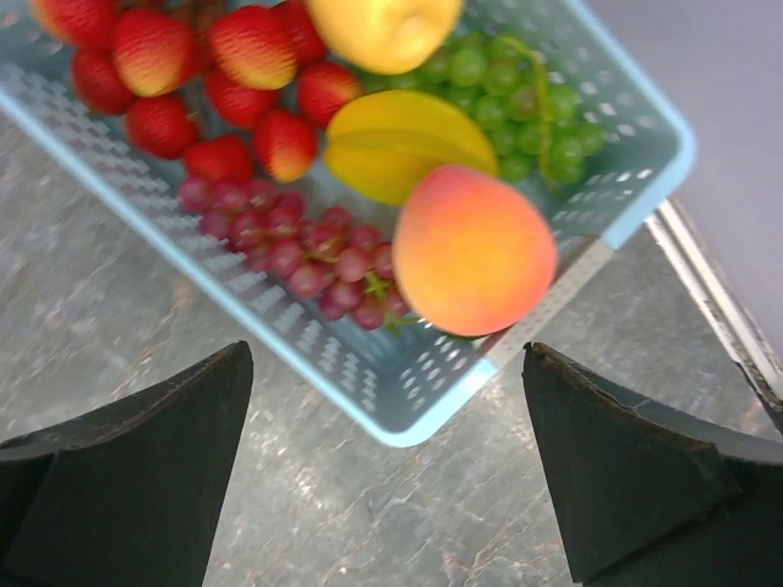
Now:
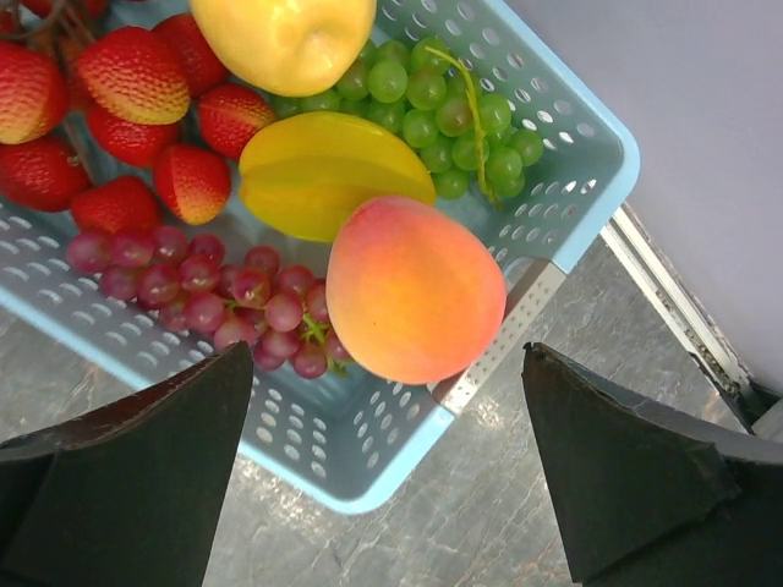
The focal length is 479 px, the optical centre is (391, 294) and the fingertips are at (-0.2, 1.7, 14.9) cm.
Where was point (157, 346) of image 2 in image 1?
[241, 280]
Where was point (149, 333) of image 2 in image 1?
[235, 269]
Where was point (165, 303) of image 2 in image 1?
[251, 246]
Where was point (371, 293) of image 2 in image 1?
[435, 247]
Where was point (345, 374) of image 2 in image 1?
[398, 334]
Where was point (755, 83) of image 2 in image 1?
out of view
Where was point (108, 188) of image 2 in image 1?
[215, 143]
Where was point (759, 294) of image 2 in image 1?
out of view
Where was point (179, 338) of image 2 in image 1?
[258, 278]
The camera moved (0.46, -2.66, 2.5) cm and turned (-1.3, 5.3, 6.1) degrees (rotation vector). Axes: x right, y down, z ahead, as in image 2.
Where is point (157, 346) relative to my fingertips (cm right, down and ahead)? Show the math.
Match in image 1: (241, 280)
Lens distortion: small
With the camera's turn undone = (241, 280) rotated by (1.3, -5.3, -6.1) degrees = (189, 287)
Shift in y = 287 - 346 = -59 px
Pixels from centre = 287 - 294 = -7 px
Depth = (focal length * move down - pixels from centre * move ahead) / shift = (479 * (-2.66) - (-7) * 2.5) / (-59) = (-1274.14 - (-17.5)) / (-59) = -1256.64 / (-59) = 21.3 cm
Right of the camera = (x - centre x) * depth / focal length = (157 - 391) * 21.3 / 479 = -10.4 cm
Down from the camera = (y - centre y) * depth / focal length = (346 - 294) * 21.3 / 479 = 2.3 cm
From the fingertips = (right, down, depth) - fingertips = (-10.4, 2.3, 21.3) - (-0.2, 1.7, 14.9) = (-10.2, 0.6, 6.4) cm
Between the fingers? no
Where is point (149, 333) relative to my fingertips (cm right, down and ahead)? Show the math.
Match in image 1: (235, 269)
Lens distortion: small
With the camera's turn undone = (235, 269) rotated by (1.3, -5.3, -6.1) degrees = (182, 277)
Shift in y = 277 - 333 = -56 px
Pixels from centre = 277 - 294 = -17 px
Depth = (focal length * move down - pixels from centre * move ahead) / shift = (479 * (-2.66) - (-17) * 2.5) / (-56) = (-1274.14 - (-42.5)) / (-56) = -1231.64 / (-56) = 22.0 cm
Right of the camera = (x - centre x) * depth / focal length = (149 - 391) * 22.0 / 479 = -11.1 cm
Down from the camera = (y - centre y) * depth / focal length = (333 - 294) * 22.0 / 479 = 1.8 cm
From the fingertips = (right, down, depth) - fingertips = (-11.1, 1.8, 22.0) - (-0.2, 1.7, 14.9) = (-10.9, 0.1, 7.1) cm
Between the fingers? no
